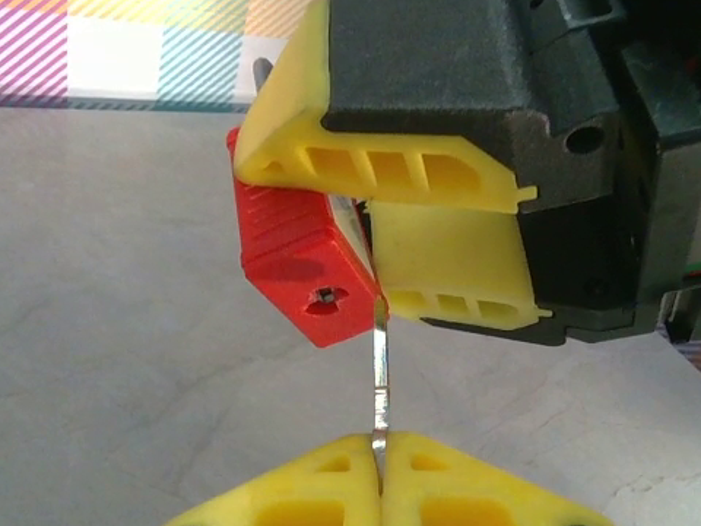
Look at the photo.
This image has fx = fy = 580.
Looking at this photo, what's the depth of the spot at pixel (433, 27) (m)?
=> 0.097 meters
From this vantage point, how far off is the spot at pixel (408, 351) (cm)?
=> 44.5 centimeters
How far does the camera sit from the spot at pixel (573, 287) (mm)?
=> 129 millimeters
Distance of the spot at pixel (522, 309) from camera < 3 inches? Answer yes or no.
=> No
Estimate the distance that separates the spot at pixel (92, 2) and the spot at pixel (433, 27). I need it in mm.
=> 547 millimeters
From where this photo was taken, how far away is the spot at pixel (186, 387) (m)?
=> 0.363 meters
